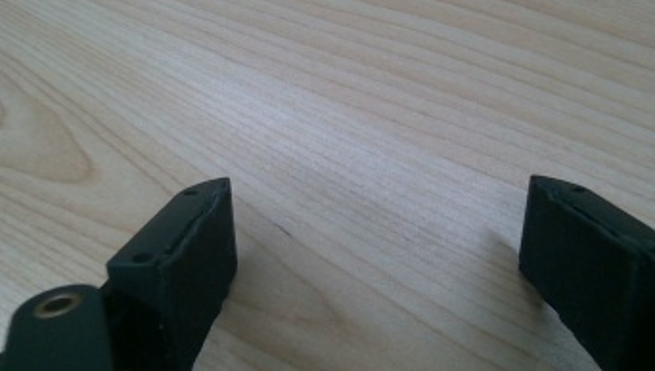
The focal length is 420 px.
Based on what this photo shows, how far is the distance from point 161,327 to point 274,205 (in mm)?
59

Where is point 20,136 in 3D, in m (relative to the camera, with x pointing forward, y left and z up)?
(0.133, 0.096, 0.015)

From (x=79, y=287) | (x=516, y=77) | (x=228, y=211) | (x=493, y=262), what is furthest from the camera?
(x=516, y=77)

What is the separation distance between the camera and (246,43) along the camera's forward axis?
145mm

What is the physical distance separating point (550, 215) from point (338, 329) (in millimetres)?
58

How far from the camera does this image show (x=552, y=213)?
8.0 centimetres

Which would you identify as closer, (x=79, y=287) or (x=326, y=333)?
(x=79, y=287)

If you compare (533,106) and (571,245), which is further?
(533,106)

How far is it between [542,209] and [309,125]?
0.074 meters

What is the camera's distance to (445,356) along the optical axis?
0.341ft

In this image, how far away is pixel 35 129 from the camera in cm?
13.4

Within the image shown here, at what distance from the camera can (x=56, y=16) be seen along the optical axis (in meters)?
0.154

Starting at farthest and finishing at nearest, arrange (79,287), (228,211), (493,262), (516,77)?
(516,77) > (493,262) > (228,211) > (79,287)

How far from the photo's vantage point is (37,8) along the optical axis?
0.156 m

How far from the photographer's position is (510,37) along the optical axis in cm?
14.6

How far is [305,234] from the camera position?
0.386ft

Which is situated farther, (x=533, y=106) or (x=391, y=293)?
(x=533, y=106)

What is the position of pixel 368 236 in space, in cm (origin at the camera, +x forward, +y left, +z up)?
(11.7, -1.2, -1.4)

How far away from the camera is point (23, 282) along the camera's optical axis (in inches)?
4.50

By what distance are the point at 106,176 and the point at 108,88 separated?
3.3 centimetres

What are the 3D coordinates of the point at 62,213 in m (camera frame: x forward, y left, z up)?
(0.122, 0.076, -0.008)

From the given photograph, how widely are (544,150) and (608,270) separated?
6.8 cm

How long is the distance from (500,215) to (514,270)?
0.016 metres
